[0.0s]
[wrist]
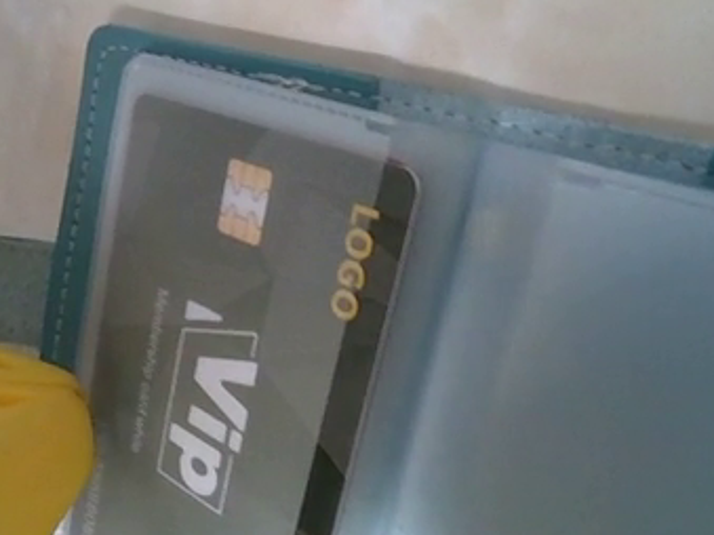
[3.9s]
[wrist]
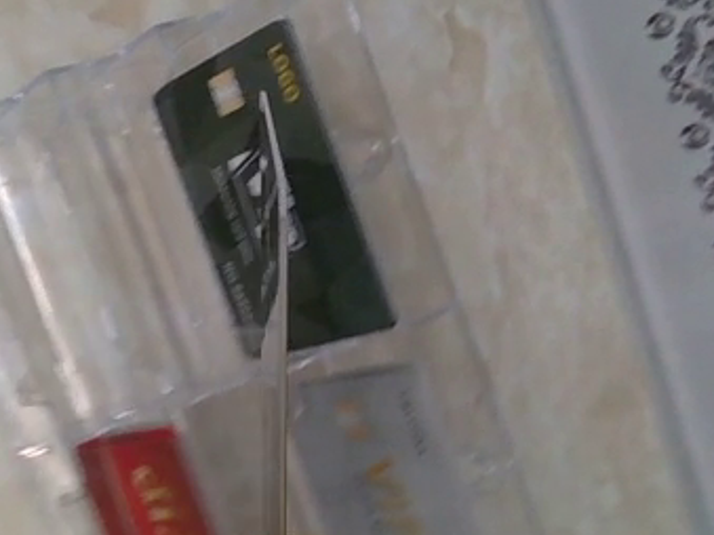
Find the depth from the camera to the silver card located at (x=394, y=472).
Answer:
about 242mm
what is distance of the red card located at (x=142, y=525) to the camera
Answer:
about 237mm
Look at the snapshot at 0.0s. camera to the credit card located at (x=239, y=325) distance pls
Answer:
about 119mm
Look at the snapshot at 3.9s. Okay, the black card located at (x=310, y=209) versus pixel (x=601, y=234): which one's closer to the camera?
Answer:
the black card located at (x=310, y=209)
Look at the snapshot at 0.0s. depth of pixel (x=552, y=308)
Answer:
about 97mm
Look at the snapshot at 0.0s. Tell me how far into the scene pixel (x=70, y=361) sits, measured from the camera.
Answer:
about 145mm
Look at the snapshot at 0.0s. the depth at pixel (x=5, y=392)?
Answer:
about 119mm
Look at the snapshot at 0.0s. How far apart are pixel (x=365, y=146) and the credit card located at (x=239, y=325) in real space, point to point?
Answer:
about 32mm
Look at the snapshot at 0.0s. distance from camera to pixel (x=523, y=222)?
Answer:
about 99mm
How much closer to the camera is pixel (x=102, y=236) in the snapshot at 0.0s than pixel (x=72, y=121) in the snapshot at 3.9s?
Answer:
138mm
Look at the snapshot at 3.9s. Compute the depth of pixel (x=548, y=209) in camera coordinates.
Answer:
about 425mm
